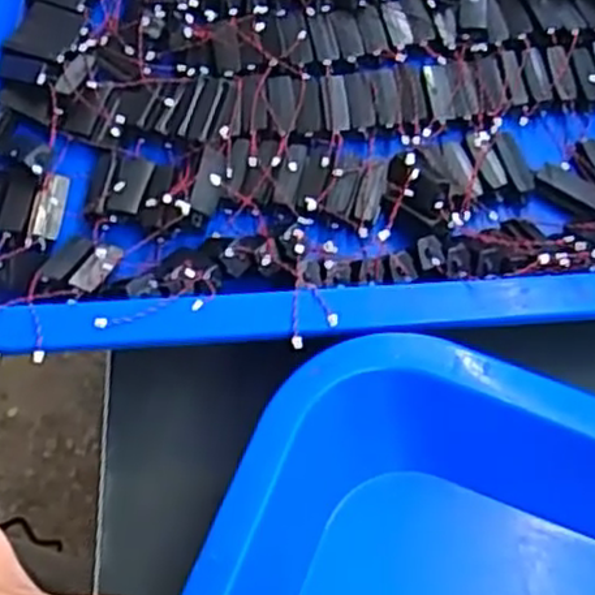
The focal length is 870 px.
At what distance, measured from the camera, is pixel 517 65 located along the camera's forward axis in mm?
343

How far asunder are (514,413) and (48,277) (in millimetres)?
158

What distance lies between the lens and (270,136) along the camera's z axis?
1.094 ft

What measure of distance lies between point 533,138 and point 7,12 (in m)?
0.230

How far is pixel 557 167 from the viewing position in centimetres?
32.8

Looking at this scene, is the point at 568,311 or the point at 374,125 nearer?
the point at 568,311

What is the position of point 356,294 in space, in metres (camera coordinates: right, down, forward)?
(0.019, -0.002, 0.273)

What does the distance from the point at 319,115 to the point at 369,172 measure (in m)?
0.031

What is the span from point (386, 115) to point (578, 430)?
0.476ft

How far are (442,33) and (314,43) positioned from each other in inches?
2.14

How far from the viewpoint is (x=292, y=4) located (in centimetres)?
36.1

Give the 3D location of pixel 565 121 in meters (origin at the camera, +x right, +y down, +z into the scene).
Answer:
(0.111, -0.073, 0.347)

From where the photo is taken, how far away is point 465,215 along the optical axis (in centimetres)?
31.7

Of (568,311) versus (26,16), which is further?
(26,16)

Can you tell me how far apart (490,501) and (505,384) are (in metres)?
0.045

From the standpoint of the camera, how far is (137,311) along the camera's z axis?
0.270m

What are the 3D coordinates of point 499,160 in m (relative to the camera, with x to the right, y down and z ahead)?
(0.078, -0.053, 0.327)

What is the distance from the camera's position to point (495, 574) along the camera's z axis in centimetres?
28.0

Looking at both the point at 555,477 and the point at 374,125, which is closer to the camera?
the point at 555,477

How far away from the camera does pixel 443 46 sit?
1.149 ft

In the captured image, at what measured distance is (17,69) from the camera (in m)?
0.342
